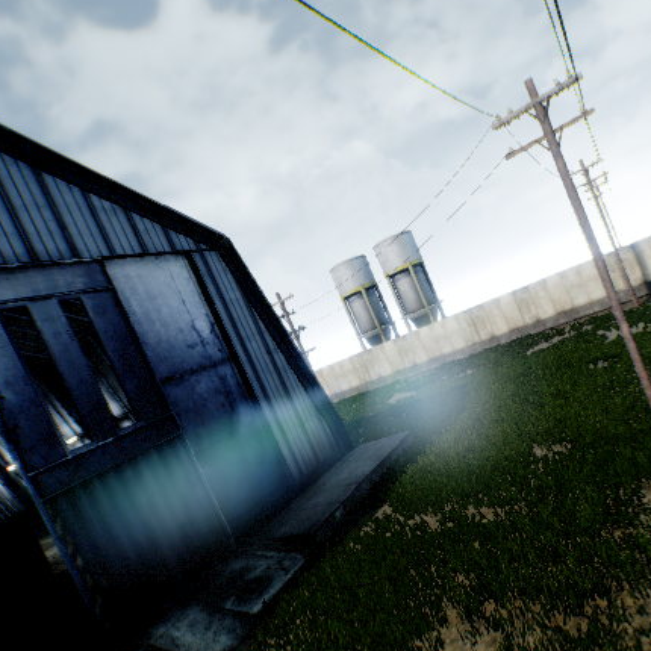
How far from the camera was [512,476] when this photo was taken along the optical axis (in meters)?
12.9

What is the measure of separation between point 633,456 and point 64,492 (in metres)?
14.5

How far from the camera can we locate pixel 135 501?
46.9 ft

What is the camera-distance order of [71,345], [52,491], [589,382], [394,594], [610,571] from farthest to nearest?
1. [589,382]
2. [71,345]
3. [52,491]
4. [394,594]
5. [610,571]

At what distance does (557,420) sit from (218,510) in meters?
11.9

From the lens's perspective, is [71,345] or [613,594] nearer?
[613,594]

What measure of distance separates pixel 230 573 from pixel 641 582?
11.1m

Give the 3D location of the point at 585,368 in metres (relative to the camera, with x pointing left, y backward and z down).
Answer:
(-11.46, -20.29, 1.94)

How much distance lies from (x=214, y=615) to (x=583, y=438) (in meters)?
11.6

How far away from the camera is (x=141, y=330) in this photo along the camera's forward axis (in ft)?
55.2

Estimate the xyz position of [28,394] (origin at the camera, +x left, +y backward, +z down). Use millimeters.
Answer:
(7693, -13305, 1876)

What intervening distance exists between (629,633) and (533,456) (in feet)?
26.1

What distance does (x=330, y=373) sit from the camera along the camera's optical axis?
1837 inches

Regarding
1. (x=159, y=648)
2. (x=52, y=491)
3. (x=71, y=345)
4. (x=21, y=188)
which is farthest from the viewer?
(x=21, y=188)

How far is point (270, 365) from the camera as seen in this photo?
2103 centimetres

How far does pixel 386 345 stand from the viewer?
4293 centimetres

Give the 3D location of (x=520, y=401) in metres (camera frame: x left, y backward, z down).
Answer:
(-8.38, -19.91, 3.33)

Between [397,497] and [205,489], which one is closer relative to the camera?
[397,497]

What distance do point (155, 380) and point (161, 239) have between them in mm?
5692

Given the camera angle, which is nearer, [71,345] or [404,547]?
[404,547]

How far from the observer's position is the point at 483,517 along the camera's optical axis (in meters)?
11.8

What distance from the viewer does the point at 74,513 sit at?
1297 centimetres

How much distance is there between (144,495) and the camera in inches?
572
